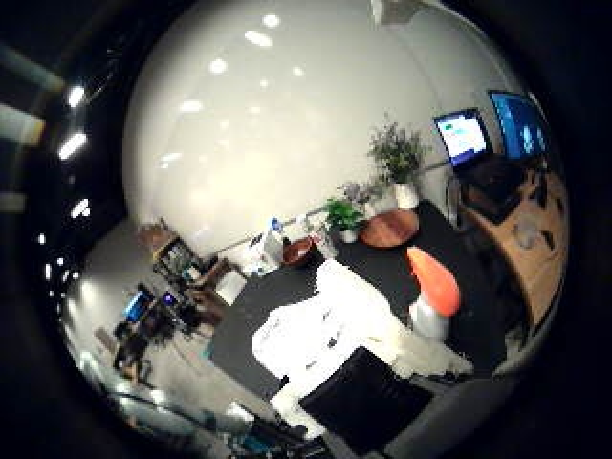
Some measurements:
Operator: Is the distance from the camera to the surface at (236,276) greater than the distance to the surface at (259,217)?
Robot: Yep.
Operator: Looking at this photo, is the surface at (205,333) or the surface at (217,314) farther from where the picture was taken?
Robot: surface at (205,333)
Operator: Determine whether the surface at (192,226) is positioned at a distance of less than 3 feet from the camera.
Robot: Nope.
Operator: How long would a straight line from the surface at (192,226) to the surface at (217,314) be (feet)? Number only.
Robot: 3.6
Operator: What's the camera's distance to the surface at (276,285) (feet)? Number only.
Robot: 2.4
